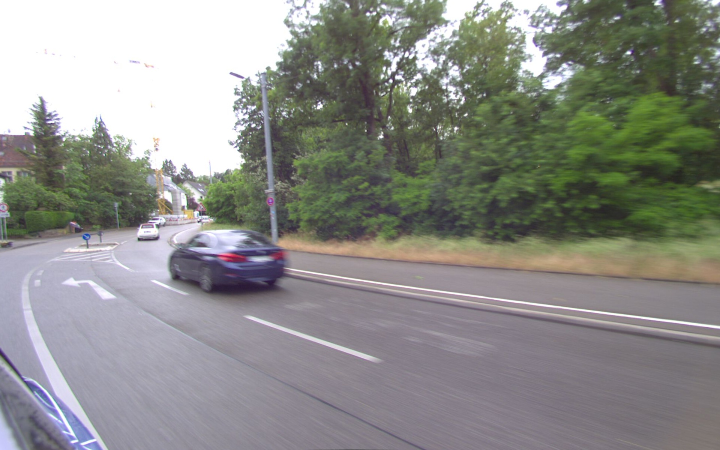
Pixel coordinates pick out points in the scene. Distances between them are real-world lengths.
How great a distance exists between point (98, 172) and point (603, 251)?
213ft

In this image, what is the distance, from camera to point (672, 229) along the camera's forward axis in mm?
10863

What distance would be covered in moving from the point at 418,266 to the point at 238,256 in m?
5.60

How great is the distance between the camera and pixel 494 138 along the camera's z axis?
13.9m

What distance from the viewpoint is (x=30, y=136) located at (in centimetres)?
4655

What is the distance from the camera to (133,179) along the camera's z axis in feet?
200

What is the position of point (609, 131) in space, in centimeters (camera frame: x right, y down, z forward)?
(777, -273, 1137)

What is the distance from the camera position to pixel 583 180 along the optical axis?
38.3ft

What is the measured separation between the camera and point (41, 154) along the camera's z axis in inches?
1914

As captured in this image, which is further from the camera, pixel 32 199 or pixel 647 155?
pixel 32 199

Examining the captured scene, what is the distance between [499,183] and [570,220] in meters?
2.55

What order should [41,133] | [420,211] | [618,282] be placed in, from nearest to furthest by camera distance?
[618,282] → [420,211] → [41,133]

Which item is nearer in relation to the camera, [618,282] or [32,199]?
[618,282]

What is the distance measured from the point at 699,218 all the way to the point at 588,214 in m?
2.67

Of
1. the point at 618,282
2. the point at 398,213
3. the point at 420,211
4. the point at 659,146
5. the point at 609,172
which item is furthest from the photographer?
the point at 398,213

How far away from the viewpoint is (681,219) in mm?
10799

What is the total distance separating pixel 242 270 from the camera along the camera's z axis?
7470 millimetres

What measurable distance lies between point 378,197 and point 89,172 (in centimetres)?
5753

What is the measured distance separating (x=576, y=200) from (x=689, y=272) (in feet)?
15.0

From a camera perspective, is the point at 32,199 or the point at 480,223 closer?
the point at 480,223

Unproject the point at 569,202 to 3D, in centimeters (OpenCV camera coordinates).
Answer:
(671, -64, 1166)

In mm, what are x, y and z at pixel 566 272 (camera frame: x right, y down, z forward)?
(4863, 1072, 8570)

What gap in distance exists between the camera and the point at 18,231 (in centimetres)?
3746
